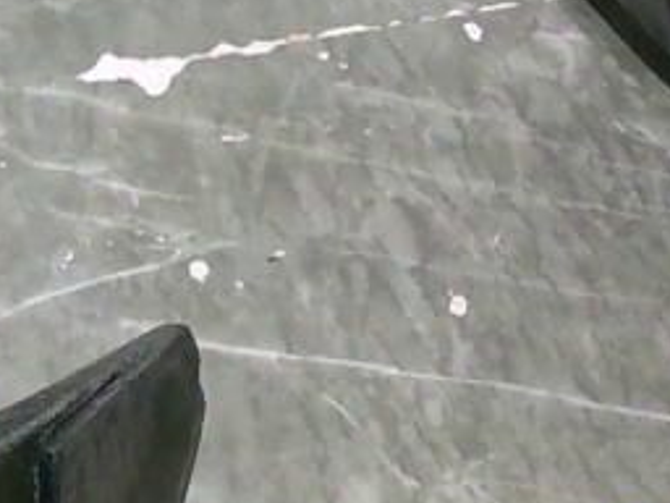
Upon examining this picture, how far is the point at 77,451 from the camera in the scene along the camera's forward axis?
4.21 inches

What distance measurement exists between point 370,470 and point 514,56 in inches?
6.67

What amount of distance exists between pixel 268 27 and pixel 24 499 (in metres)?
0.332

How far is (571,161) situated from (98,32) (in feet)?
0.619

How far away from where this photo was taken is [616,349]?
37.1 cm

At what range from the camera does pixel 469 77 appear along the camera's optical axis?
1.318 feet

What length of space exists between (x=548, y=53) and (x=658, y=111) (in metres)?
0.050

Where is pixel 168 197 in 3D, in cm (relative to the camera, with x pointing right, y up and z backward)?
(-6.0, 2.0, -39.2)

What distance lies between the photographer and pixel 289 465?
1.195ft

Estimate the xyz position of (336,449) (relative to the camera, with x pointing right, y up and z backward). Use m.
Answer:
(0.001, -0.069, -0.365)

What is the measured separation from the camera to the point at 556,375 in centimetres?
36.9

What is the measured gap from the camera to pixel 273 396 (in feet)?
1.217

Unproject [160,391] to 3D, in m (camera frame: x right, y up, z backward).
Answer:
(-0.021, -0.018, -0.135)

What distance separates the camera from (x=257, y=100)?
40.1 centimetres

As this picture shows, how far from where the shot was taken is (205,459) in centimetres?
36.6

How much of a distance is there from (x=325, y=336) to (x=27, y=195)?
0.120m

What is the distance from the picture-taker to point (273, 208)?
39.0 centimetres

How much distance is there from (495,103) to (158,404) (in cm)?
28.9
